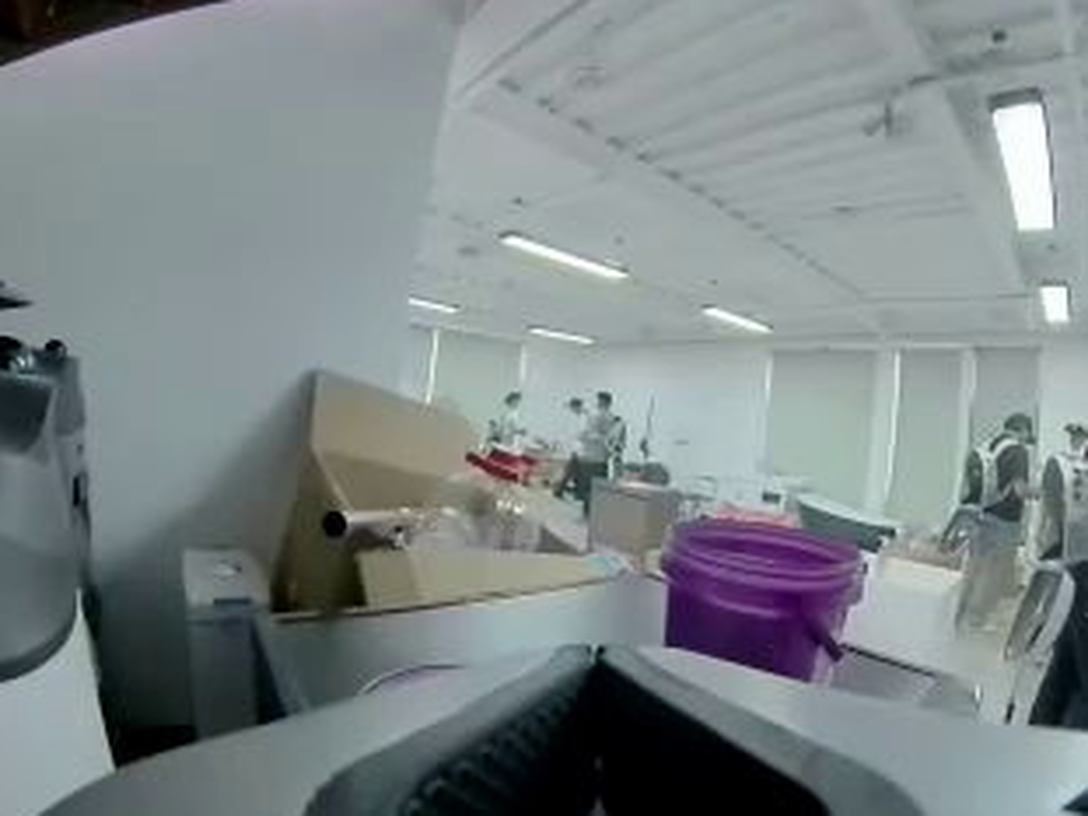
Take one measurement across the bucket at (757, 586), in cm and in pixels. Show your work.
Real size ≈ 14.4 cm
Edges: (658, 563), (847, 614)
Size in pixels = sqrt((847 - 658)^2 + (614 - 563)^2) = 196 px
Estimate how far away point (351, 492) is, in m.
1.22
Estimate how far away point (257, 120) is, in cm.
112.9
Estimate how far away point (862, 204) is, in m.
3.06
